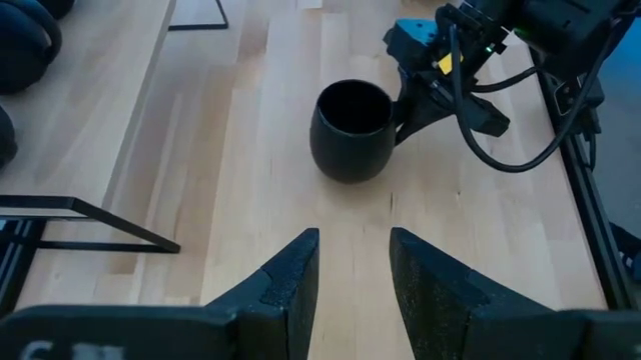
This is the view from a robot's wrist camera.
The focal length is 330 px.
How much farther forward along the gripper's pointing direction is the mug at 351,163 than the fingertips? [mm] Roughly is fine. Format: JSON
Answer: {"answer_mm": 250}
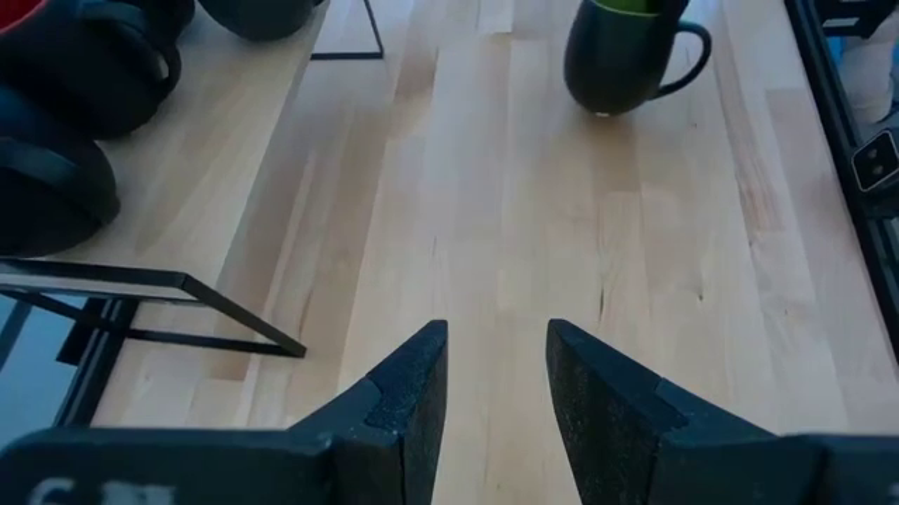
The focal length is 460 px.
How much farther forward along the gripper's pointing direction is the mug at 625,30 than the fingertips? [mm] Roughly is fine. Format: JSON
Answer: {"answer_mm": 352}
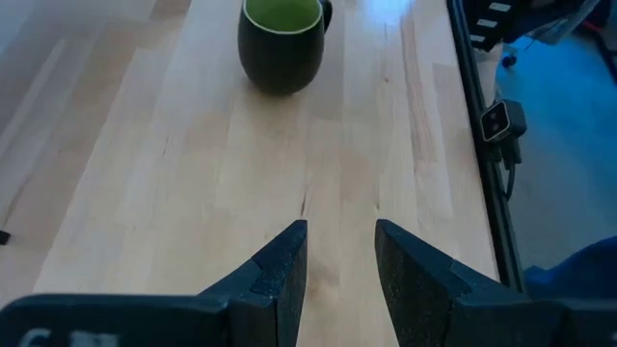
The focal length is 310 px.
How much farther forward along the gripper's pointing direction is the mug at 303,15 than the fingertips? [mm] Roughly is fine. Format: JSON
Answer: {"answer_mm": 300}
